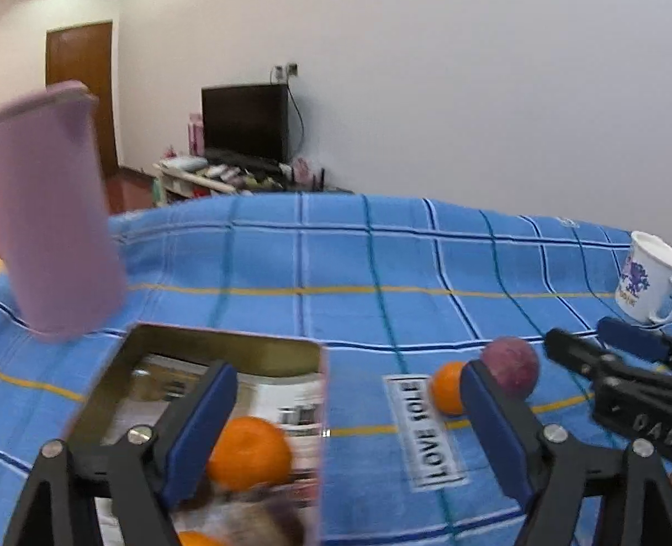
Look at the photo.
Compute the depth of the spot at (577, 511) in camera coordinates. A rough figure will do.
Estimated at 4 centimeters.
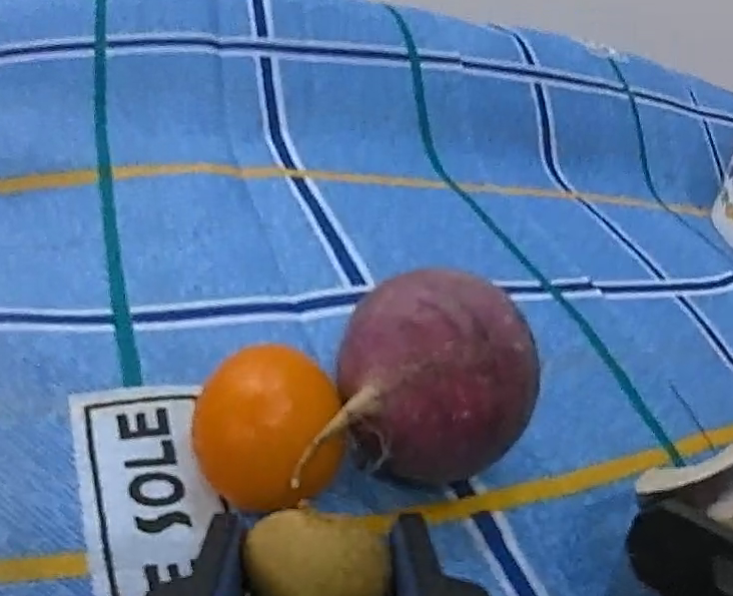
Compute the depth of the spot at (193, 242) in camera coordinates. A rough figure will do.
Estimated at 21 centimeters.
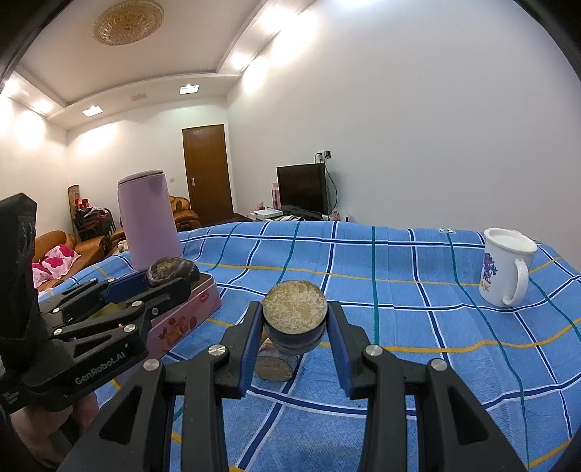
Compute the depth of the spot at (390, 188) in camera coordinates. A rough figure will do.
Estimated at 139 centimeters.
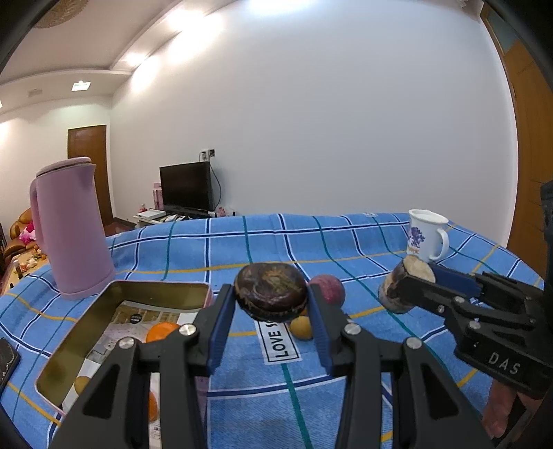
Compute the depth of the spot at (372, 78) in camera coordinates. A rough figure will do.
Estimated at 98 centimeters.
